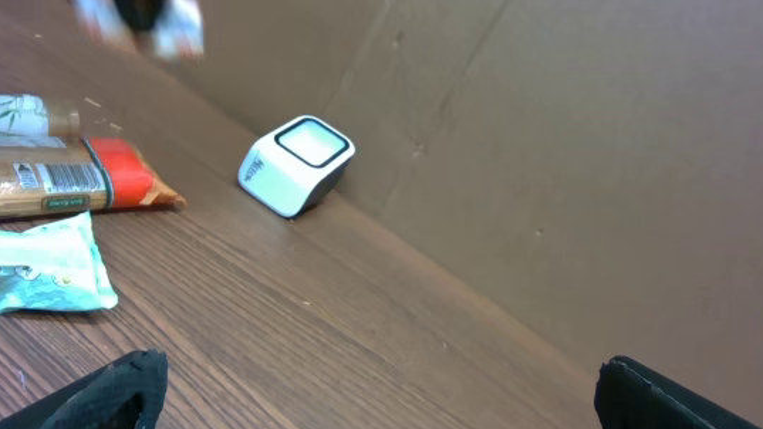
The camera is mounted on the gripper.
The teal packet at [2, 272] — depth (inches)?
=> ~10.2in.
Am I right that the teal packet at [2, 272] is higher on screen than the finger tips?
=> Yes.
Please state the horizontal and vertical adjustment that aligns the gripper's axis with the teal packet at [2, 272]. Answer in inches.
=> Left 8.5in and down 2.7in.
